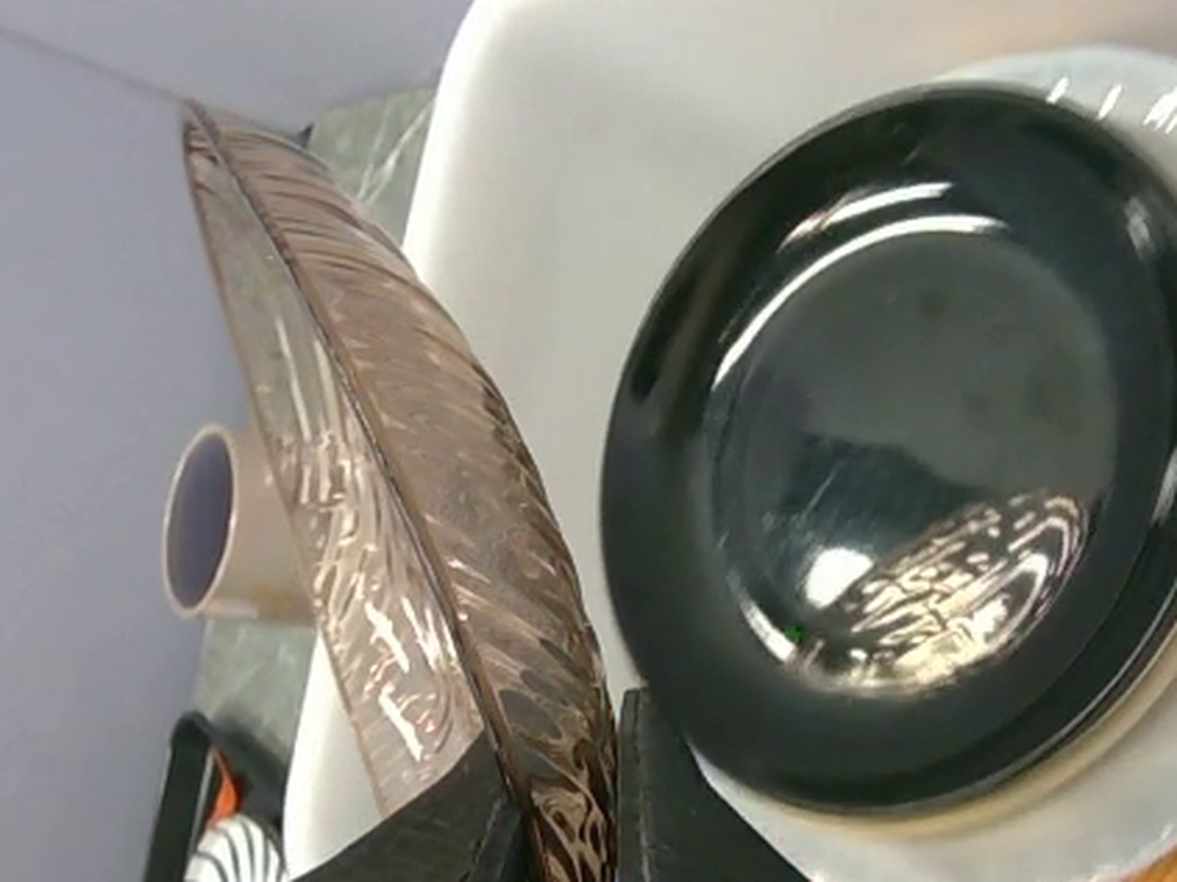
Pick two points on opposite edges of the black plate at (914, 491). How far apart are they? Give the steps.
True size ≈ 14.1 cm
Edges: (803, 800), (1037, 98)
Size in pixels = √((1037 − 803)² + (800 − 98)²) = 740 px
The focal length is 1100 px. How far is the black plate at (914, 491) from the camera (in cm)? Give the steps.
Depth = focal length × true size ÷ size in pixels = 1100 × 14.1 ÷ 740 = 21.0 cm
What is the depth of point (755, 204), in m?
0.249
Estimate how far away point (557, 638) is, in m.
0.123
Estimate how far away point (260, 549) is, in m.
0.463
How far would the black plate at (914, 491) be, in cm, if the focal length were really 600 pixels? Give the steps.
Depth = focal length × true size ÷ size in pixels = 600 × 14.1 ÷ 740 = 11.4 cm
